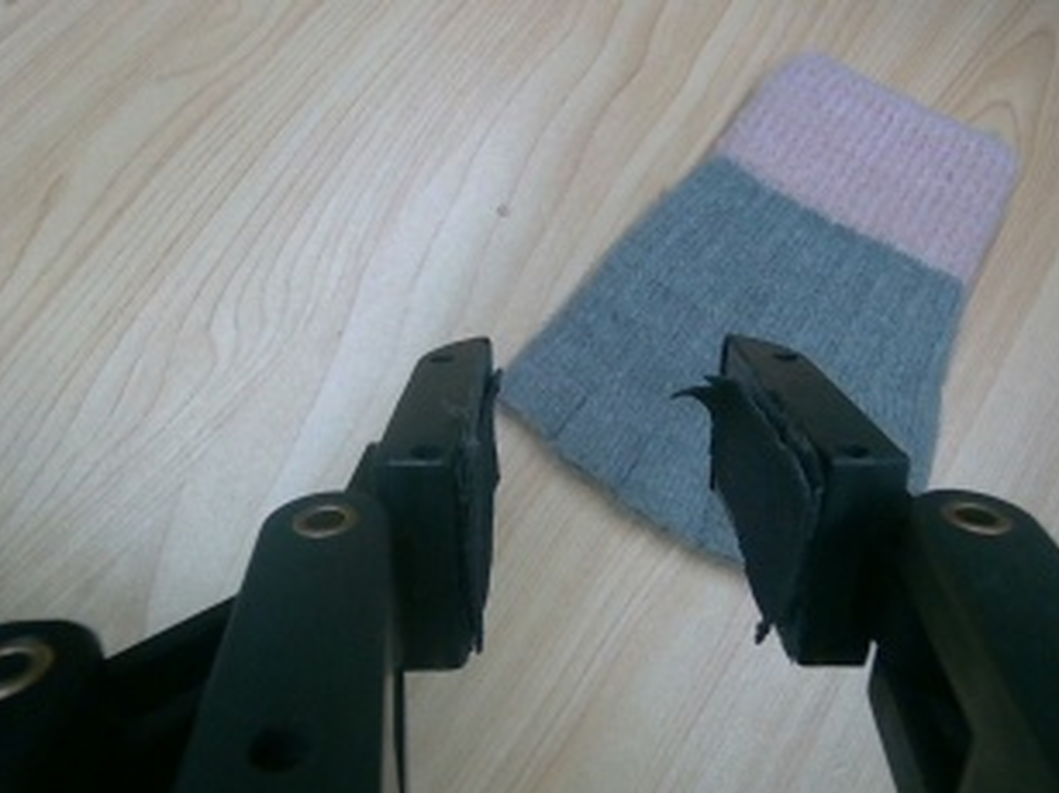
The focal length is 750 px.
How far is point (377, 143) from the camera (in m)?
0.238
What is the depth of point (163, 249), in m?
0.225
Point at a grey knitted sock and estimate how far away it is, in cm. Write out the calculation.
Pixel: (812, 246)
Edges: (667, 198), (933, 433)
Span in pixels = sqrt((933 - 667)**2 + (433 - 198)**2) = 355 px
Physical span ~ 10.4 cm
Depth = focal length * physical span / span in pixels = 750 * 10.4 / 355 = 22.0 cm
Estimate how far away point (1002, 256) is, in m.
0.233
